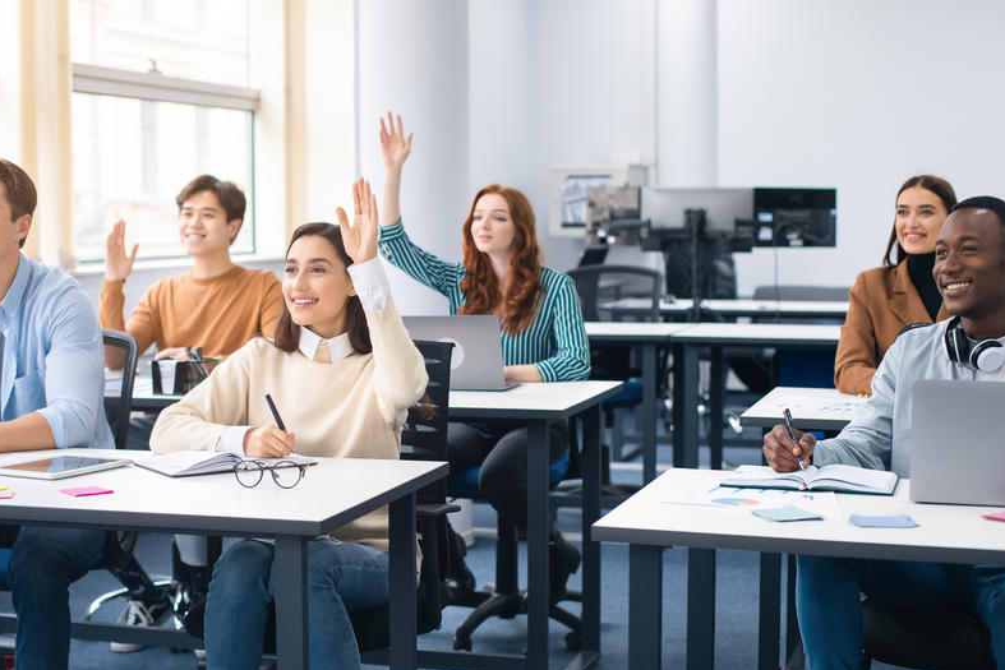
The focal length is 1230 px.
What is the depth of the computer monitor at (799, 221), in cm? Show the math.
Edges: (753, 216), (836, 216)
Real size ≈ 40.3 cm
Size in the image = 836 - 753 = 83 px
Depth = focal length · real size / size in the image = 1230 · 40.3 / 83 = 597.2 cm
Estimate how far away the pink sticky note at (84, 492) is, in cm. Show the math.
Edges: (62, 493), (110, 489)
Real size ≈ 8.8 cm
Size in the image = √((110 - 62)² + (493 - 489)²) = 48 px
Depth = focal length · real size / size in the image = 1230 · 8.8 / 48 = 225.5 cm
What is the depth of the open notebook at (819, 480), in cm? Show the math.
Edges: (729, 473), (898, 482)
Real size ≈ 31.3 cm
Size in the image = √((898 - 729)² + (482 - 473)²) = 169 px
Depth = focal length · real size / size in the image = 1230 · 31.3 / 169 = 227.8 cm
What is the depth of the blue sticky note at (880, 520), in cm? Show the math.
Edges: (849, 521), (916, 521)
Real size ≈ 10.7 cm
Size in the image = 916 - 849 = 67 px
Depth = focal length · real size / size in the image = 1230 · 10.7 / 67 = 196.4 cm
